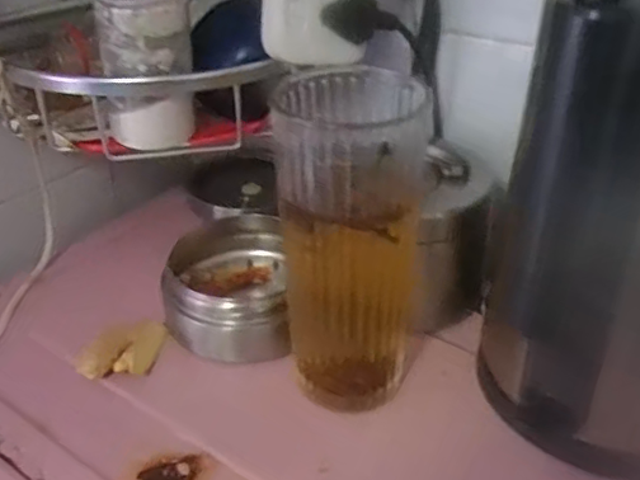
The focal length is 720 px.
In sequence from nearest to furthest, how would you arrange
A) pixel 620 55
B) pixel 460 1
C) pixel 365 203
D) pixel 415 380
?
pixel 620 55
pixel 365 203
pixel 415 380
pixel 460 1

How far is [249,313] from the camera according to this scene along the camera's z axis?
479 millimetres

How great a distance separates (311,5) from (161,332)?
24.4 cm

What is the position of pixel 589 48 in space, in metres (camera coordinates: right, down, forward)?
(0.097, -0.069, 0.259)

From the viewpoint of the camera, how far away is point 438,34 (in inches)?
21.05

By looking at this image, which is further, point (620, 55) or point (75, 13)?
point (75, 13)

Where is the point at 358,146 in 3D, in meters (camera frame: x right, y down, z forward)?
(0.018, -0.044, 0.341)

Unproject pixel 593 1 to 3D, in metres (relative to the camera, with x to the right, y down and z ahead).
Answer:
(0.097, -0.085, 0.256)

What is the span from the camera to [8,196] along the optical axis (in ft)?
1.832

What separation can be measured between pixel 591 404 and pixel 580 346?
1.67 inches

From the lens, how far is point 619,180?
0.308 m

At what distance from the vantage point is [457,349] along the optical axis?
0.486 m

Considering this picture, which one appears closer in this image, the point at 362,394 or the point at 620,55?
the point at 620,55

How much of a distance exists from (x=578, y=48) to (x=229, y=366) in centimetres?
31.3

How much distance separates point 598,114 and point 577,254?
0.067m

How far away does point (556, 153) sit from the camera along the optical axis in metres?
0.282

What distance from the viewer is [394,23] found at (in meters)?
0.489

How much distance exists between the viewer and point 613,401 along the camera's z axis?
14.95 inches

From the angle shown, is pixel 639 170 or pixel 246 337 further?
pixel 246 337

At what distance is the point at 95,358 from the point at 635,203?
32.3 cm

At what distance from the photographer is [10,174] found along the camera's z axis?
556mm

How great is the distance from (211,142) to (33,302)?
0.173 meters

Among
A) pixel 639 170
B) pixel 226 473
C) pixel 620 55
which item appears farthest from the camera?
pixel 226 473
